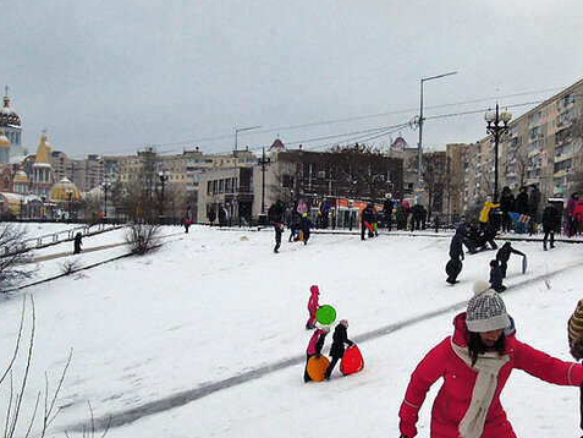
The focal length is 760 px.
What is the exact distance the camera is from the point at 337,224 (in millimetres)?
49999

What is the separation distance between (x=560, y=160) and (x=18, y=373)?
6817 centimetres

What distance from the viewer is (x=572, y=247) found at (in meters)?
22.7

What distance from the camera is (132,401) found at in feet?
51.3

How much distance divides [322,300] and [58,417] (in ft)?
29.6

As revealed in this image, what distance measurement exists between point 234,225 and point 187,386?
3782 centimetres

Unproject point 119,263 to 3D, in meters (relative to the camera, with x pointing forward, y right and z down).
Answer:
(37.54, -8.30, 2.21)

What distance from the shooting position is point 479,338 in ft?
13.6

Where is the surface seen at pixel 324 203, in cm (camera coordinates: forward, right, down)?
(4615, 204, -89)

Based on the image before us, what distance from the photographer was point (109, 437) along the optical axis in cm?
1314

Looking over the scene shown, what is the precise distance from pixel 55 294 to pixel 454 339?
3064 cm

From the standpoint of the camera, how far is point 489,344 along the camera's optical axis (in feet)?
13.6

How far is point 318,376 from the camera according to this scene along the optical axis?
1376 cm

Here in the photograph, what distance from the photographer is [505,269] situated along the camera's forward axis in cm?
1866

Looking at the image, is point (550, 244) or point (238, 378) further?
point (550, 244)

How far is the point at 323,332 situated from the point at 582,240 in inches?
520

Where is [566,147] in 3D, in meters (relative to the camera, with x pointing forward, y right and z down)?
(76.55, 28.21, -7.30)

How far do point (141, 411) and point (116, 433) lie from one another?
1.35 meters

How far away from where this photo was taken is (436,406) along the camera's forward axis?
170 inches
